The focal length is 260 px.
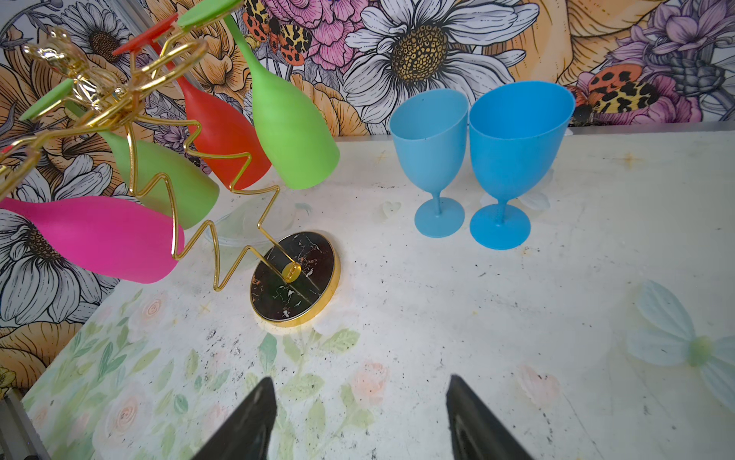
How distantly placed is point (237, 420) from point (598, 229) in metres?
0.415

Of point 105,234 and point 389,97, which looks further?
point 389,97

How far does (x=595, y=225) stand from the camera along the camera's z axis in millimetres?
321

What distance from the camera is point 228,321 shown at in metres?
0.432

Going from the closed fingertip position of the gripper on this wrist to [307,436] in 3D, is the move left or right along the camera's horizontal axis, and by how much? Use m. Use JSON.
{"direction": "left", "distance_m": 0.060}

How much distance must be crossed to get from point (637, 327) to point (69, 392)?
2.794ft

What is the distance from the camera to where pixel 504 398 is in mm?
261

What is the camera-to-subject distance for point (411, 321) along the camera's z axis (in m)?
0.332

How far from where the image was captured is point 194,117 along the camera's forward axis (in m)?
0.304

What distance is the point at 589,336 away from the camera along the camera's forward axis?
0.871 ft

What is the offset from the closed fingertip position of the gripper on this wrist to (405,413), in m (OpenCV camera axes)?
(0.050, 0.123, 0.188)

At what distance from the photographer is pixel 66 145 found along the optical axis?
53.9 cm

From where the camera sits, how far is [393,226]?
423 millimetres

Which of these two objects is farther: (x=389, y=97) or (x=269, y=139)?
(x=389, y=97)

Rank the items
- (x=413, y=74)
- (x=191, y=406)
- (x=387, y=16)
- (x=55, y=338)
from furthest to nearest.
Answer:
1. (x=55, y=338)
2. (x=413, y=74)
3. (x=387, y=16)
4. (x=191, y=406)

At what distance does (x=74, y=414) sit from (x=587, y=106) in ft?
3.185

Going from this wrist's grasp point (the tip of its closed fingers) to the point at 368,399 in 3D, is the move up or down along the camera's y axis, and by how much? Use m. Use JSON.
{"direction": "down", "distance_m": 0.120}

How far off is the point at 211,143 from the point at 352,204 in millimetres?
242

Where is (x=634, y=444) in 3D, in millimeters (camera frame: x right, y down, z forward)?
(233, 158, 217)

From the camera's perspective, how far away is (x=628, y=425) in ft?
0.734

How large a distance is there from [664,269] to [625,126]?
0.243 metres

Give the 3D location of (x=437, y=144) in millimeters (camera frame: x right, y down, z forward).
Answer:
(78, -93, 259)

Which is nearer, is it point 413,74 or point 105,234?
point 105,234

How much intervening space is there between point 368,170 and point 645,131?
42.2 centimetres

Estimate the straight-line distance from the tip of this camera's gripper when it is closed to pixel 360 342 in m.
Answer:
0.256

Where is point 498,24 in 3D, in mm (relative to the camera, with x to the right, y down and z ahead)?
(199, -295, 370)

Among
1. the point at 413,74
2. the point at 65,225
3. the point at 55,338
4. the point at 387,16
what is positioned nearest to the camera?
the point at 65,225
